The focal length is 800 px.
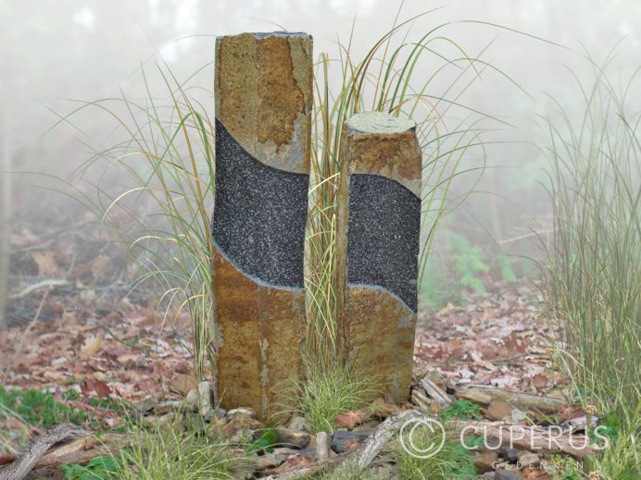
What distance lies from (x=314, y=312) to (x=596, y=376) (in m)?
1.11

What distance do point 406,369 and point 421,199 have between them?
684 mm

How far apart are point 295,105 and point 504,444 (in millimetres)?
1389

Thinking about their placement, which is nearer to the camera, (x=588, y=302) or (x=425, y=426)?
(x=425, y=426)

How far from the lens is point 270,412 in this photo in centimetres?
303

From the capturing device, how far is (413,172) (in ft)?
9.93

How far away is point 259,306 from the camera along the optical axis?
291cm

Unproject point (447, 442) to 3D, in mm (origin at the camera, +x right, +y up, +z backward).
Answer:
(422, -672, -2643)

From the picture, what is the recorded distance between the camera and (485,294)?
19.0 ft

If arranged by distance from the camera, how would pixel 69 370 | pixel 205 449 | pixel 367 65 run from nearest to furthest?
1. pixel 205 449
2. pixel 367 65
3. pixel 69 370

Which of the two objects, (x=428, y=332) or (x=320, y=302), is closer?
(x=320, y=302)

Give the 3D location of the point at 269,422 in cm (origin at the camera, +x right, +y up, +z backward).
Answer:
(-20, -69, -303)

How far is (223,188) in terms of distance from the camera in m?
2.91

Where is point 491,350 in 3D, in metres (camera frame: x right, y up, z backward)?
(0.94, -0.61, -4.37)

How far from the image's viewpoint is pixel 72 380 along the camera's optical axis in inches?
161

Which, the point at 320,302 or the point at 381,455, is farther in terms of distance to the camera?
the point at 320,302

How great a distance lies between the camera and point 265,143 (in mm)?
2869

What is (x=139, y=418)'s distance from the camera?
325 centimetres

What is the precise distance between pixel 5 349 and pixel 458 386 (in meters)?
2.61

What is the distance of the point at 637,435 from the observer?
106 inches

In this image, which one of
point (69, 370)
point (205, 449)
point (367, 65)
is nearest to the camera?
point (205, 449)

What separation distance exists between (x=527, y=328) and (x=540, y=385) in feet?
4.42

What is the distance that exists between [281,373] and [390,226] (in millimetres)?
694
